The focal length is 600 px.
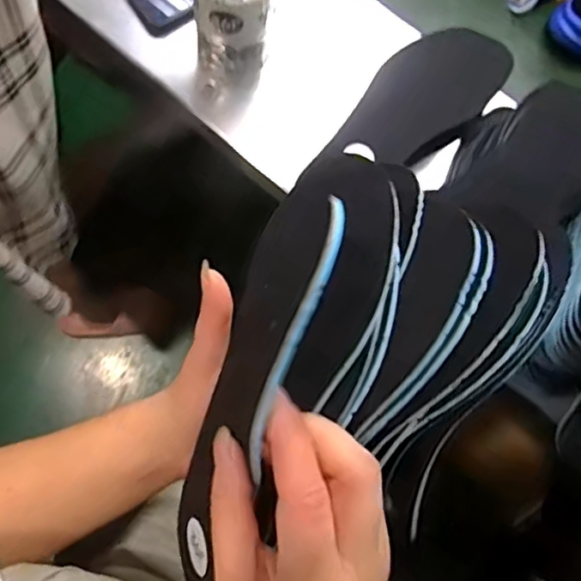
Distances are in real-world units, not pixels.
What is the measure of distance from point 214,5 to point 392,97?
182 mm

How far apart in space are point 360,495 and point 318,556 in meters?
0.03

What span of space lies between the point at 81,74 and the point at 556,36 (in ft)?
3.40

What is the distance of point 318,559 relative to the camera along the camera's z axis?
0.729 feet

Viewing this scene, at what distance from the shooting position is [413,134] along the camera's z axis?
0.54 m

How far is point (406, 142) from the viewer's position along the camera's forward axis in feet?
1.75

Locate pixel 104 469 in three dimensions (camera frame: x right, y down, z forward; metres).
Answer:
(-0.104, 0.097, 0.336)

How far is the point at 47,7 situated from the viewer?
3.467ft

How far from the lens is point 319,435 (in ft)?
0.78

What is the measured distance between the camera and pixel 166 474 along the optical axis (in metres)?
0.34

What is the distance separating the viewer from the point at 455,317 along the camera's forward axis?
277 millimetres

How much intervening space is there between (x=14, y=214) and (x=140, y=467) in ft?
1.32

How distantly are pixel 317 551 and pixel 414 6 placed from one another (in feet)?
2.28

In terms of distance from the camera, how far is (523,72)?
69.7 cm

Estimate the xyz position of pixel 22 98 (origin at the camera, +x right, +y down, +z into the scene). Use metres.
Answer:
(-0.263, -0.188, 0.546)

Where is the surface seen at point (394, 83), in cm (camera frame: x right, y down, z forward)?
(9.5, -19.3, 55.3)

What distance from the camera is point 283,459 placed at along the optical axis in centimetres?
22.7

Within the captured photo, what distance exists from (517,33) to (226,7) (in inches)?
14.59
